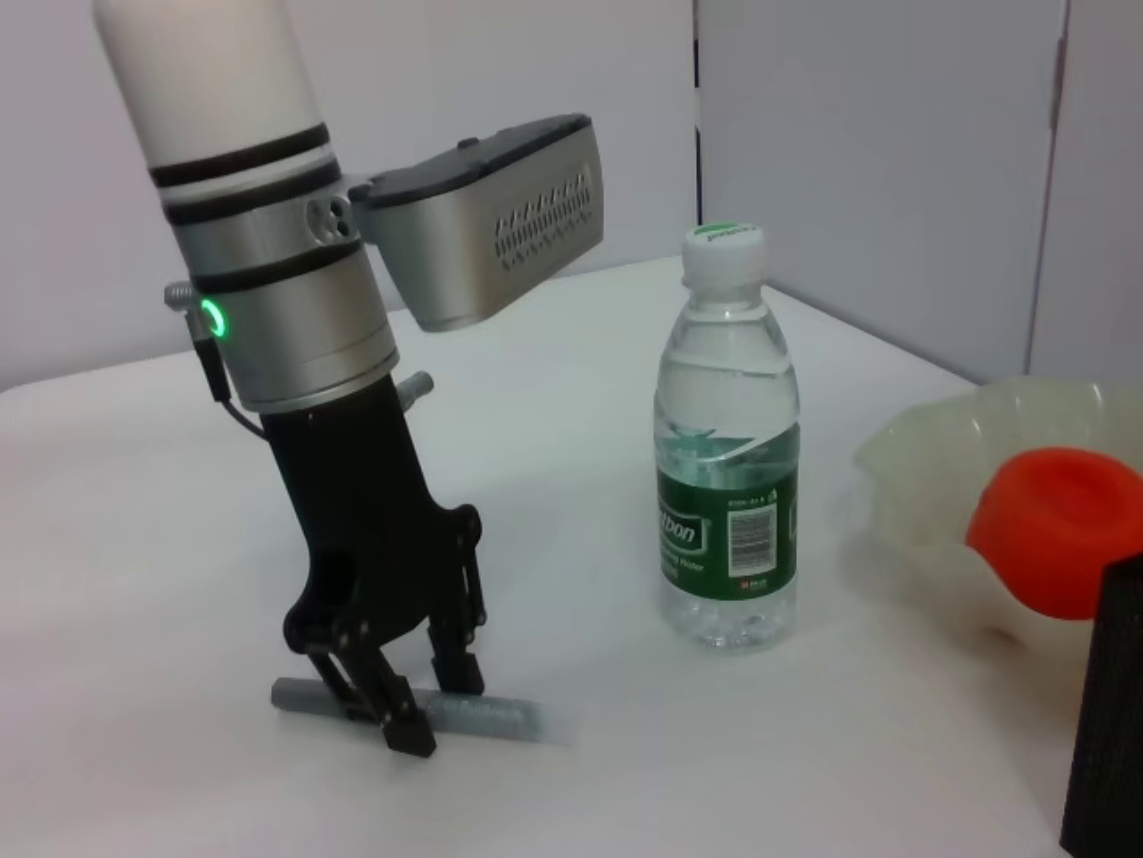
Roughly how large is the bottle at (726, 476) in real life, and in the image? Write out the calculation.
Physical size ~ 18.0 cm
Endpoints: (726, 224), (726, 647)
Size in pixels = 647 - 224 = 423 px
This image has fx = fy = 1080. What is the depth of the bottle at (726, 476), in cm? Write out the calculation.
Distance from the camera = focal length * physical size / size in pixels = 1080 * 18.0 / 423 = 46.0 cm
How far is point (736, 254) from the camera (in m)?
0.402
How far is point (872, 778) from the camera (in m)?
0.397
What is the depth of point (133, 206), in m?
0.816
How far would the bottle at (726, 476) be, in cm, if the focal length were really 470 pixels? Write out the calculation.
Distance from the camera = focal length * physical size / size in pixels = 470 * 18.0 / 423 = 20.0 cm
